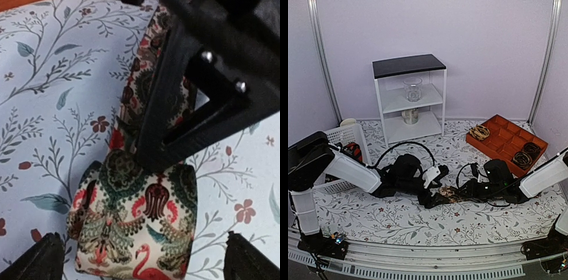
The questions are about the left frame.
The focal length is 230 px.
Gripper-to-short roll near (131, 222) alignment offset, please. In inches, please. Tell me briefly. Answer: Adjust 0.2 inches left and 0.4 inches up.
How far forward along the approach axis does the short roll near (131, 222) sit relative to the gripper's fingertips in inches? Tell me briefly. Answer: Roughly 0.2 inches ahead of the tips.
